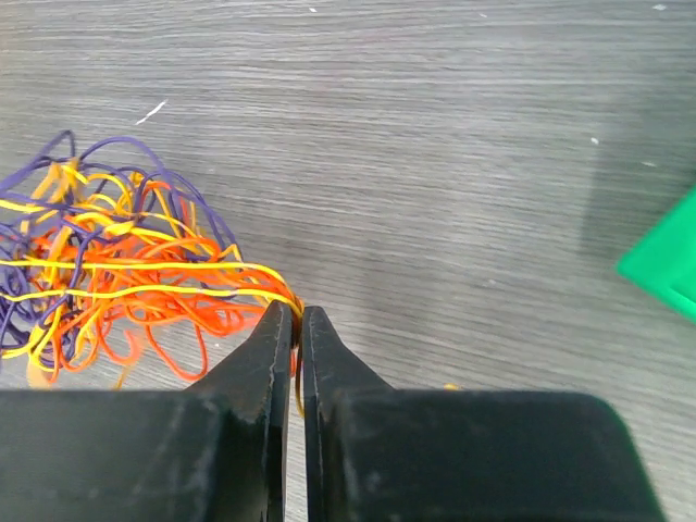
**From this vantage point, how far off is the surface at (x=344, y=175)?**
0.234 meters

**Is distance camera to the surface at (x=349, y=146) smaller than 0.42 meters? Answer yes or no.**
yes

**is the surface at (x=570, y=210) behind the surface at (x=319, y=368) depth-wise
Answer yes or no.**
yes

**Is the surface at (x=586, y=120) located more distant from the camera compared to the surface at (x=399, y=473)? Answer yes or no.**
yes

